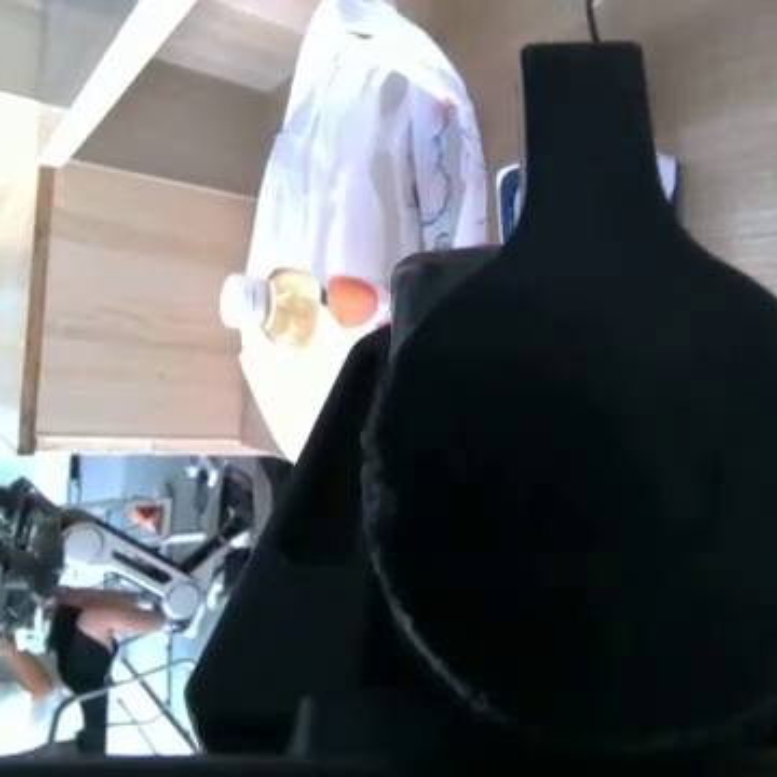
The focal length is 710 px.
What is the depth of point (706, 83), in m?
0.421
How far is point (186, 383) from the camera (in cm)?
91.3
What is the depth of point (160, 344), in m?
0.892
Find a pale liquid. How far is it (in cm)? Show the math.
Location: (298, 292)
Opposite edges: (289, 345), (296, 270)
Apparent span = √((296 - 289)² + (345 - 270)²) = 75 px
Actual span ≈ 5.6 cm
Depth = focal length · actual span / apparent span = 710 · 5.6 / 75 = 53.0 cm
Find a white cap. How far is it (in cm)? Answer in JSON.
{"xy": [244, 294], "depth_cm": 50.4}
